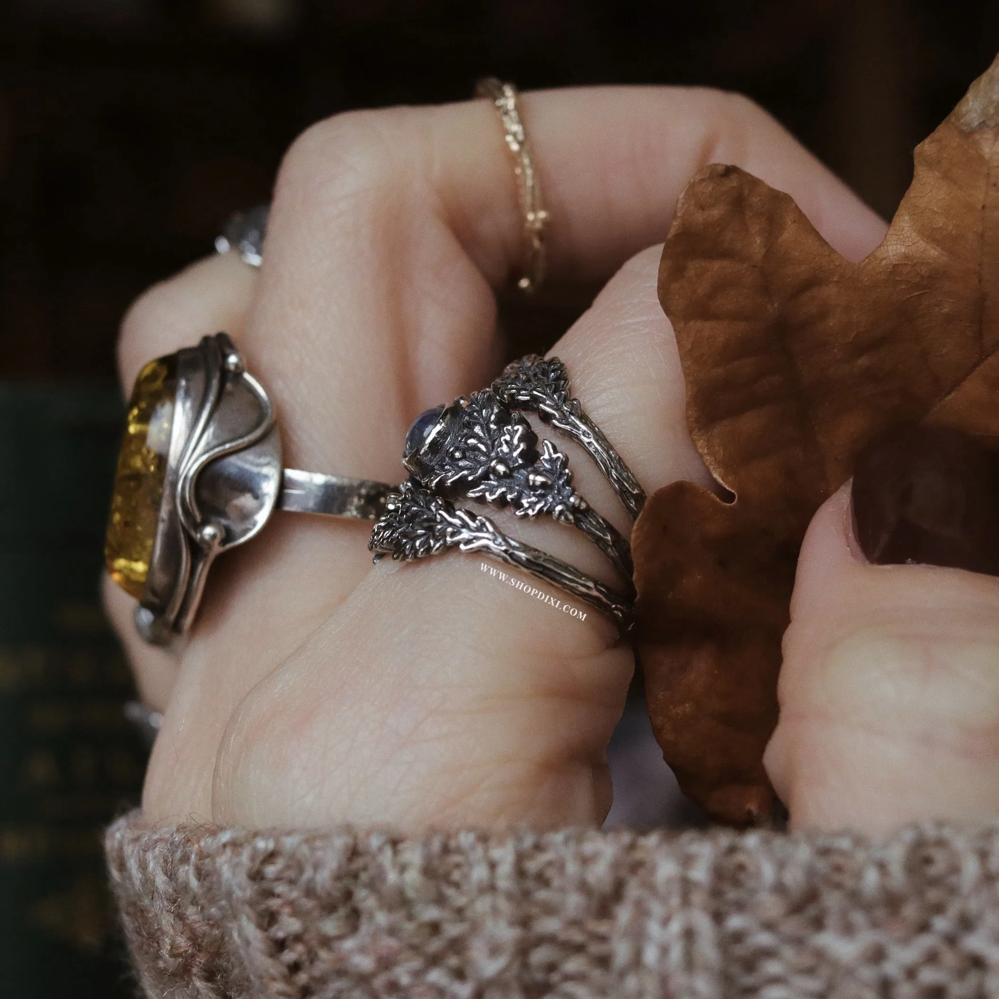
Query: Between the stacked silver ring at <510, 481> and the yellow amber stone at <140, 476>, how far is it in cm? Use a full sentence.
Result: Going straight from the yellow amber stone at <140, 476> to the stacked silver ring at <510, 481> covers 4 cm.
Query: Quick one: depth of the stacked silver ring at <510, 481> in cm? Use a full sentence.
Result: The z-distance from the camera to the stacked silver ring at <510, 481> is 11 cm.
Query: What's the actual width across the amber ring at <204, 483> in cm? Use a full sentence.
Result: The real width of the amber ring at <204, 483> is roughly 2 cm.
Query: How far should the jaws open to grab the stacked silver ring at <510, 481> in cm? Use a full sentence.
Result: A grasp on the stacked silver ring at <510, 481> requires a jaw opening of about 2 cm.
Query: distance from camera to the yellow amber stone in cm? Use a full sentence.
Result: The image puts the yellow amber stone at a depth of 13 cm.
